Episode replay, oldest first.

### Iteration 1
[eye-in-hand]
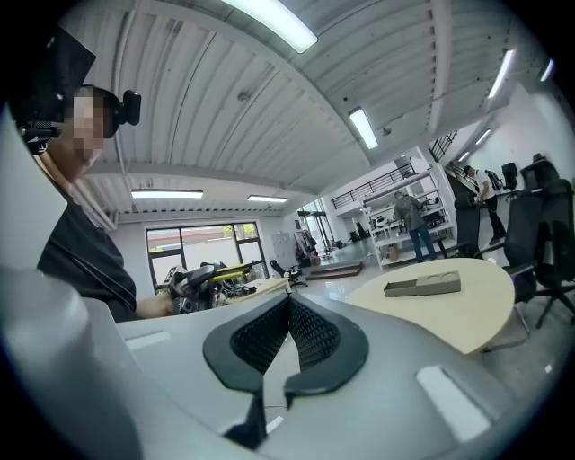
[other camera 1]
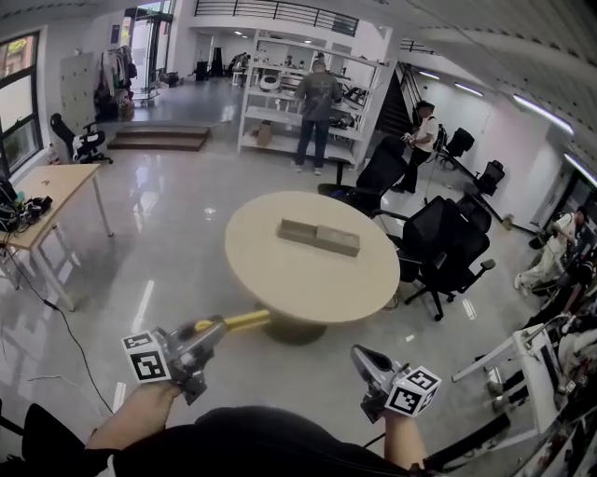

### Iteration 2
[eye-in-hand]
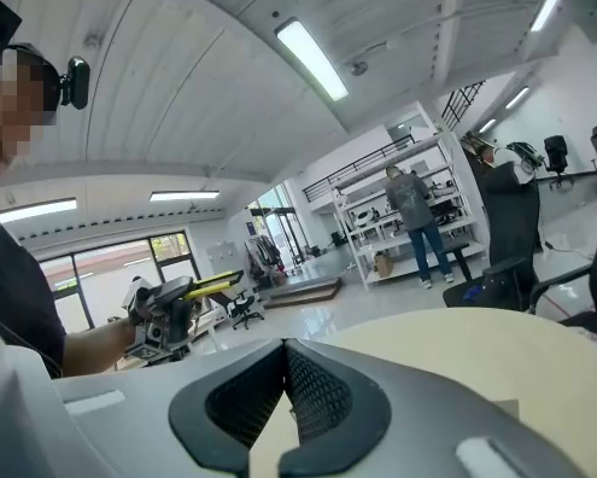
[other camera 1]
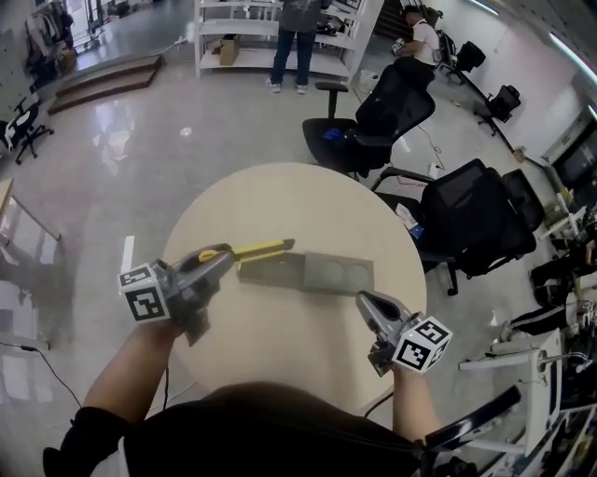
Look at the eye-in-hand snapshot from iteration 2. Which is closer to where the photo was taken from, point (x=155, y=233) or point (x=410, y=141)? point (x=155, y=233)
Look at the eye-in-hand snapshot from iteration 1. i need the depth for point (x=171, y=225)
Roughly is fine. 3.1 meters
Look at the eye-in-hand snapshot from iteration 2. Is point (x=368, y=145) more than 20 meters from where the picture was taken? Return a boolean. false
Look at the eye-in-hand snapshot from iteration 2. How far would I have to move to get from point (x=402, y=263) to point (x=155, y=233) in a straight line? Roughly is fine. 5.3 meters
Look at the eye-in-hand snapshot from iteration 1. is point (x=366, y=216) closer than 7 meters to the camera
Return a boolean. true
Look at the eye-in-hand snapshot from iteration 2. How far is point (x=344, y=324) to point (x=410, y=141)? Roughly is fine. 9.3 meters
